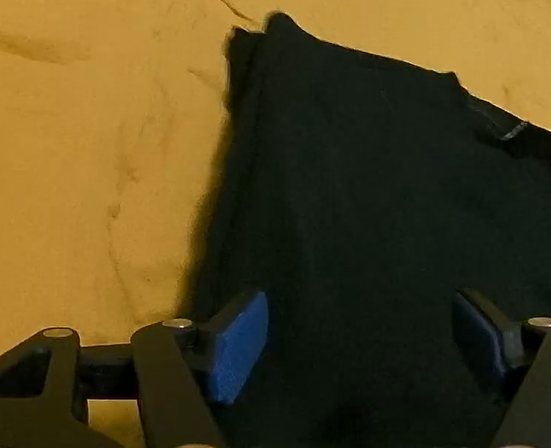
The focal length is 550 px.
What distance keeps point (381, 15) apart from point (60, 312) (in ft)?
1.268

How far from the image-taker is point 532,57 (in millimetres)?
638

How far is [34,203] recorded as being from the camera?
7.25 inches

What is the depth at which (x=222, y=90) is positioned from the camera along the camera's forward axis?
11.42 inches

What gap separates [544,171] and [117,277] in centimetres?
38.8

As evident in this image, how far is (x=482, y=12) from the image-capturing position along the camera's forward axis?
61.9 cm

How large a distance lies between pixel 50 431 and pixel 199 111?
0.218 metres

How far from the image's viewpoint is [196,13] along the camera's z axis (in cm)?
30.9

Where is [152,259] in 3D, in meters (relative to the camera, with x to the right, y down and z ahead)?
(-0.048, 0.014, 0.211)

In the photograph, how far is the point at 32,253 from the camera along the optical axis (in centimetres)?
17.3

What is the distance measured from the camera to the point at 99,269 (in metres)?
0.190

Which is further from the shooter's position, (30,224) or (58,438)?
(30,224)

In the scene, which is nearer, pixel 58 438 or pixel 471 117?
pixel 58 438

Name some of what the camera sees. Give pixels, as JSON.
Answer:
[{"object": "black cotton T-shirt", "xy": [399, 208]}]

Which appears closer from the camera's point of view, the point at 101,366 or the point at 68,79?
the point at 101,366

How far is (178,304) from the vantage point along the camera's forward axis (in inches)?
8.30

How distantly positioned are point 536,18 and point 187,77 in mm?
725

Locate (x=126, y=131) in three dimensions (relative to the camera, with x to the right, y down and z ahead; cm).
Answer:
(-6.6, -3.9, 23.3)
